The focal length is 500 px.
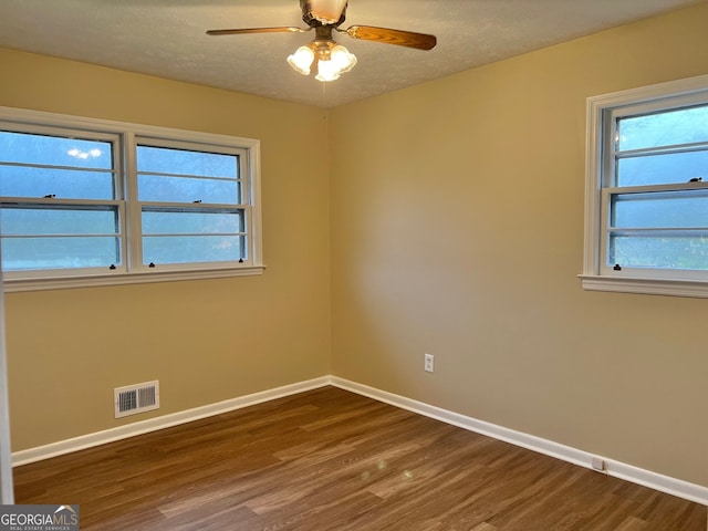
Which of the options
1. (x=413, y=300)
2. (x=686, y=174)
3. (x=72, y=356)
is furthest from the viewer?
(x=413, y=300)

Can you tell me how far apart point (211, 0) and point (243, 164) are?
5.54 feet

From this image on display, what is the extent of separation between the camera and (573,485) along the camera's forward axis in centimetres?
264

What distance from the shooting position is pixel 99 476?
2.78m

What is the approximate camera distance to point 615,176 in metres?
2.72

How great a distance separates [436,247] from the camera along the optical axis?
140 inches

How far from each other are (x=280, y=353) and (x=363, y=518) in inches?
76.0

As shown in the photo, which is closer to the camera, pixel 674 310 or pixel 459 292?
pixel 674 310

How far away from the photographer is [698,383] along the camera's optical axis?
2.45 m

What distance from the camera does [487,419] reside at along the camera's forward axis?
3318 mm

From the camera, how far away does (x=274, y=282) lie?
13.3 feet

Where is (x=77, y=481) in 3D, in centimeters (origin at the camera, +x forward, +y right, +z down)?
(271, -150, 118)

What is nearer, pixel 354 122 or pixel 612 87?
pixel 612 87

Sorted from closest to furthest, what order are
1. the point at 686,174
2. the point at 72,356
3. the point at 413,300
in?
1. the point at 686,174
2. the point at 72,356
3. the point at 413,300

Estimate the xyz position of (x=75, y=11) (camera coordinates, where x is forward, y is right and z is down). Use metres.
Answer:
(2.33, -1.30, -1.19)

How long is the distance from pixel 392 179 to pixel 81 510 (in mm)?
2824

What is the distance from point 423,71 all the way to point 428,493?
256cm

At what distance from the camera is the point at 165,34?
8.59ft

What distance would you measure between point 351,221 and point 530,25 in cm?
206

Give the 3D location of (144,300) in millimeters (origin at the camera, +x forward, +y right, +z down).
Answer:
(3363, -1412, 235)

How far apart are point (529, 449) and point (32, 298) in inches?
122

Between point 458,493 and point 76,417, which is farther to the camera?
point 76,417

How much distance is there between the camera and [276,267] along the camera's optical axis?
4059 millimetres
